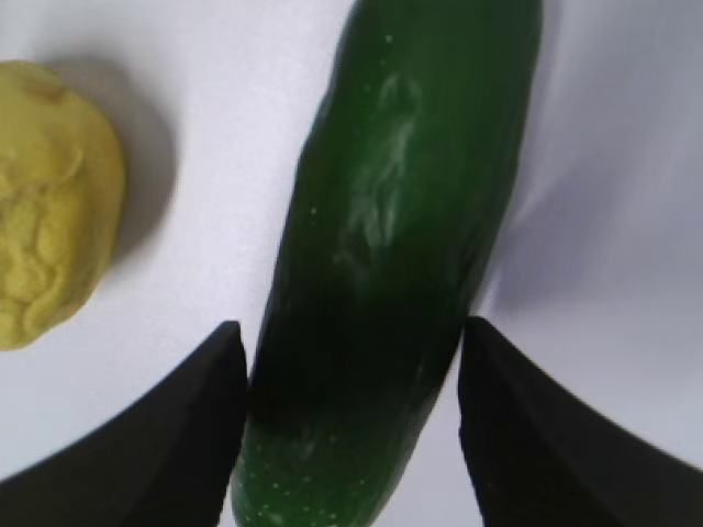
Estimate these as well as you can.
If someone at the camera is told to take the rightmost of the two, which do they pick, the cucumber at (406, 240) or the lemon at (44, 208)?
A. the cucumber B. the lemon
A
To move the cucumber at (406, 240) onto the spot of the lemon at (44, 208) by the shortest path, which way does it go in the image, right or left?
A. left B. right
A
